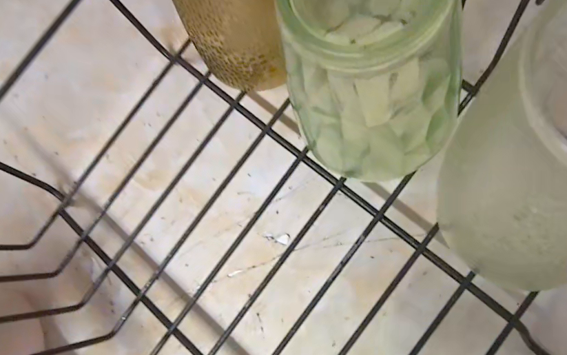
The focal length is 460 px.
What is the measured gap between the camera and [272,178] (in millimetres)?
266

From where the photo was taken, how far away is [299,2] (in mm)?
171

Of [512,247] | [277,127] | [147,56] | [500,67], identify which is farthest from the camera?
[147,56]

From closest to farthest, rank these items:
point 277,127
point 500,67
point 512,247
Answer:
point 500,67
point 512,247
point 277,127

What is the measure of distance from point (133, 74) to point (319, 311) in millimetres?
190

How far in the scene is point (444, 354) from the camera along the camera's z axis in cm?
22.2

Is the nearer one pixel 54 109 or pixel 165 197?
pixel 165 197

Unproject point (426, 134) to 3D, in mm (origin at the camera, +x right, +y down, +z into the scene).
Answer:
(63, -17, 202)

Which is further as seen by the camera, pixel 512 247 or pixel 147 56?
pixel 147 56

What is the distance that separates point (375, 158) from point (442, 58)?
0.174 ft

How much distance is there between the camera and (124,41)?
0.33 m

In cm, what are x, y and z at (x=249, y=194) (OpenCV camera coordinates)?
(-1.9, 1.0, 26.6)

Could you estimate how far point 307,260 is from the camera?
247 mm

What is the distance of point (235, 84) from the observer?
0.26m

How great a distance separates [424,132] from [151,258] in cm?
16.6

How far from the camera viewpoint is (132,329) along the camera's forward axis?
10.32 inches

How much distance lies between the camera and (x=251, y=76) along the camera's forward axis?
24.8 cm

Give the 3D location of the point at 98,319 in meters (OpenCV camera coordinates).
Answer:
(-0.108, 0.079, 0.269)

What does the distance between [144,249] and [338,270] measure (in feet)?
0.38

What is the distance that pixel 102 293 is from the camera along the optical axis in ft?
0.89

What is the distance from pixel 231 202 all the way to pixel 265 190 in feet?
0.07

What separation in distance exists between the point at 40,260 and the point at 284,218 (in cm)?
15.8
